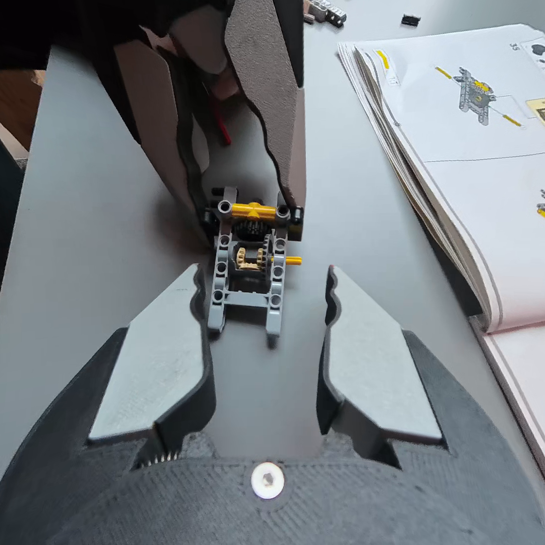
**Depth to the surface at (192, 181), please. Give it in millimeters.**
roughly 154 millimeters

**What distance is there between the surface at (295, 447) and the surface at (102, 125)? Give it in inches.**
roughly 9.9 inches

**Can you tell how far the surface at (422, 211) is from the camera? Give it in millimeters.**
roughly 190 millimeters

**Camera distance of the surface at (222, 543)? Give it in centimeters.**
roughly 3.9 centimeters

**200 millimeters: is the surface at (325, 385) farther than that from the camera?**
no

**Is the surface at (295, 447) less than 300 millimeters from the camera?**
yes

